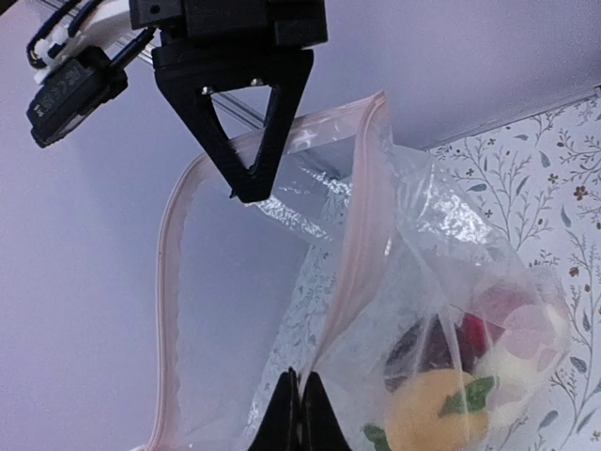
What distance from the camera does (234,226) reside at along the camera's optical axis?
667mm

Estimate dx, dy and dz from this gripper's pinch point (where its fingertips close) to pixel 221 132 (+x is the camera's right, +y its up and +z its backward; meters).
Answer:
(-0.036, 0.093, -0.048)

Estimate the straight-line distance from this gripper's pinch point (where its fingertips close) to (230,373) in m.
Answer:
0.601

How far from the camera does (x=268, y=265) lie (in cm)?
69.7

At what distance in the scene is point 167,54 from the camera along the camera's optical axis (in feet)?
0.349

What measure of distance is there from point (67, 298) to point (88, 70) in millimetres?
531

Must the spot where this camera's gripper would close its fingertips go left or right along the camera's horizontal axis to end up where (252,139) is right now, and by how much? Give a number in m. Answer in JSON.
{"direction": "left", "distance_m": 0.023}

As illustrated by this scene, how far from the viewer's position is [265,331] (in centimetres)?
66.8

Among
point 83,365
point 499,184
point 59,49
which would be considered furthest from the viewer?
point 83,365

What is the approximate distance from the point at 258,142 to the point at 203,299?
533 millimetres

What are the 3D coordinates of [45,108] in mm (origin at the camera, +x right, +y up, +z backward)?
(-114, 51, -107)

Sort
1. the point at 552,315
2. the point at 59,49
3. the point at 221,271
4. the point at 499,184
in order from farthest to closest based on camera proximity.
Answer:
the point at 221,271, the point at 499,184, the point at 552,315, the point at 59,49

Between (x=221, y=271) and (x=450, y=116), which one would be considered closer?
(x=450, y=116)

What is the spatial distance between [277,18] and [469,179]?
0.436 metres

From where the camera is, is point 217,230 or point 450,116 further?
point 217,230

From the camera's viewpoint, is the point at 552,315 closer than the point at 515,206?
Yes

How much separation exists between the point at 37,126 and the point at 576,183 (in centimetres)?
48.5

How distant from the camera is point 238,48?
11.2 centimetres

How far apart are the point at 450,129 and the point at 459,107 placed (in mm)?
57

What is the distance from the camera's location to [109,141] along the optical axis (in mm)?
551

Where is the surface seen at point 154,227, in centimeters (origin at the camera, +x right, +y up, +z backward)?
(-27.9, -1.2, -58.2)

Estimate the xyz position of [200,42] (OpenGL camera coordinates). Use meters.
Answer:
(-0.037, 0.069, -0.106)

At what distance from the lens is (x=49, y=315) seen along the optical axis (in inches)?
17.46

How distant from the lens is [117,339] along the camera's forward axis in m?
0.507

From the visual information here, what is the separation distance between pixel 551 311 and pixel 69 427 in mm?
784

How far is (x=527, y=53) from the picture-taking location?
1.142 ft

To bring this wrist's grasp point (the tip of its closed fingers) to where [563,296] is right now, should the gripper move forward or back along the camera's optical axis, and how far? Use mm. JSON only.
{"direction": "forward", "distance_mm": 156}
